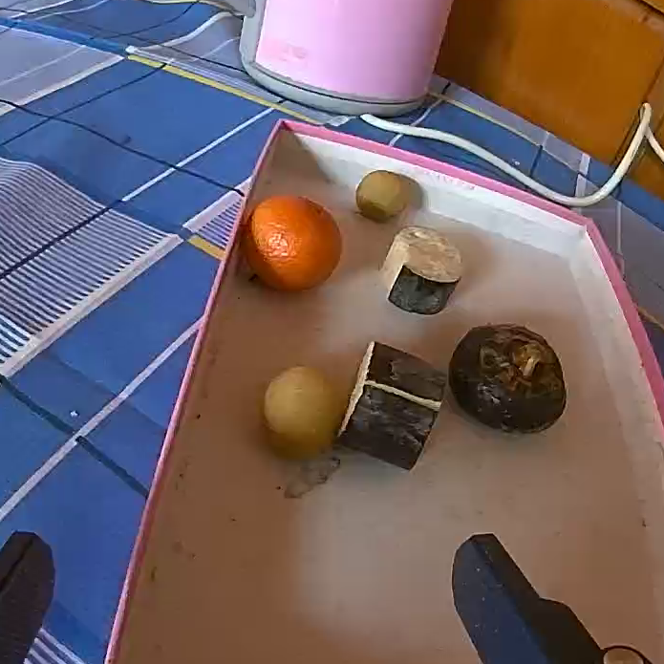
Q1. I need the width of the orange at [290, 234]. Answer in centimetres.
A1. It's about 3.8 centimetres across.

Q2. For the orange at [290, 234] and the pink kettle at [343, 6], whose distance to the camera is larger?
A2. The pink kettle, by depth.

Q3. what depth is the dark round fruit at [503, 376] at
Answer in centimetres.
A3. Estimated at 19.8 centimetres.

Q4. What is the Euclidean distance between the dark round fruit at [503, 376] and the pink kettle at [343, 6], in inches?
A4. My estimate is 10.5 inches.

